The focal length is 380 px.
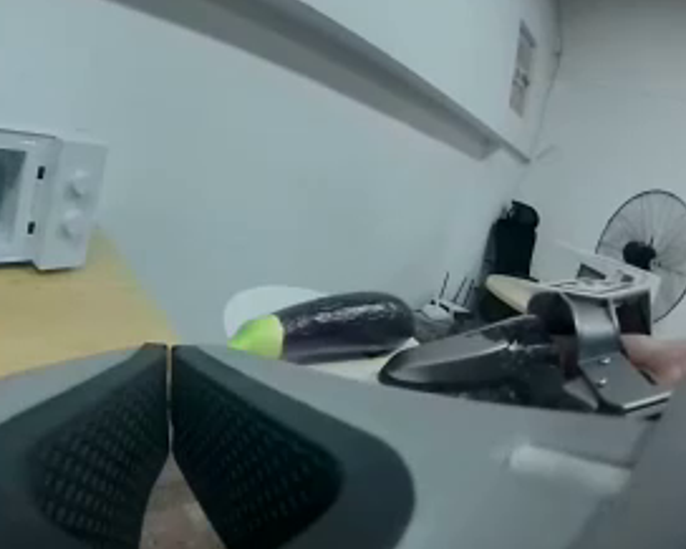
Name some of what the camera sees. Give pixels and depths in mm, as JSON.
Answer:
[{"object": "eggplant", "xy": [344, 323], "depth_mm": 264}]

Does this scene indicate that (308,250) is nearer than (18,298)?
No

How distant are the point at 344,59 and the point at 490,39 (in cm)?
108.8

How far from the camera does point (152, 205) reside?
3.170ft

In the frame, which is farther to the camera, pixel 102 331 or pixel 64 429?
pixel 102 331

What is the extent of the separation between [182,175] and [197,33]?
16.26 inches

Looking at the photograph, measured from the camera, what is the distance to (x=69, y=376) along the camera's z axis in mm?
80

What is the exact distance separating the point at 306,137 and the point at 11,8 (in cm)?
102.5

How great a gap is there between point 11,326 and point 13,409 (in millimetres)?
516

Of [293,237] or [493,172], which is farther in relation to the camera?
[493,172]

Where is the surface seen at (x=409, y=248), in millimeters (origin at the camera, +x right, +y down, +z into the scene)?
(366, -138, 2247)

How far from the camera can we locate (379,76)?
149.4 cm

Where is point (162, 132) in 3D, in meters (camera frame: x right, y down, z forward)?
(-0.464, -0.375, 0.890)

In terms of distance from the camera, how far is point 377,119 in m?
1.582

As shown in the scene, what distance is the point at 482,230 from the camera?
10.136ft

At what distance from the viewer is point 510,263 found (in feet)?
10.252

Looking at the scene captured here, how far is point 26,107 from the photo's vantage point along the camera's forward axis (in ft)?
1.929

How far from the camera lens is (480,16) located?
174.9 centimetres
